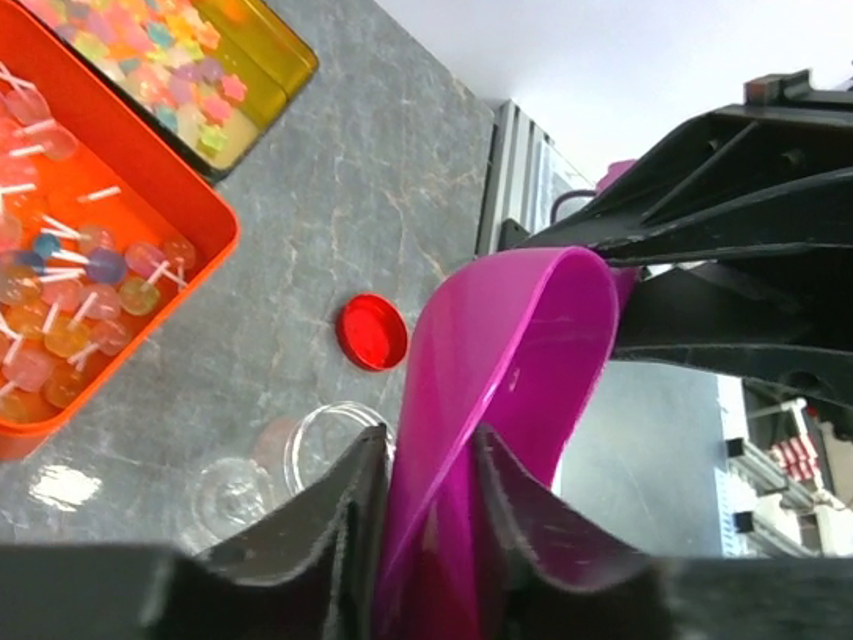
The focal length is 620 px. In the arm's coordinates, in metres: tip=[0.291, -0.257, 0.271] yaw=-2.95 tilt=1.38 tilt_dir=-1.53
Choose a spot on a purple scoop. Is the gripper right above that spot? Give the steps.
Purple scoop: at (475, 365)
Where the gripper would land: (128, 557)
Gap right in the image ≈ -0.010 m, after correcting for the viewing angle (in raw pixels, the point is right of the landing spot)
Gap up in the image ≈ 0.004 m
Image right, in the arm's axes = (cos(yaw), sin(yaw)) = (cos(-2.95), sin(-2.95)) = (-0.982, -0.190)
Image up, in the arm's axes = (-sin(yaw), cos(yaw)) = (0.190, -0.982)
Move = gap right * image right + gap up * image up = -0.010 * (-0.982, -0.190) + 0.004 * (0.190, -0.982) = (0.011, -0.002) m
Goal = tip + move = (0.291, -0.257) + (0.011, -0.002) = (0.302, -0.259) m
Length of the move = sqrt(0.011^2 + (-0.002)^2) = 0.011 m
Lined up (within 0.02 m)? 0.011 < 0.02, so yes
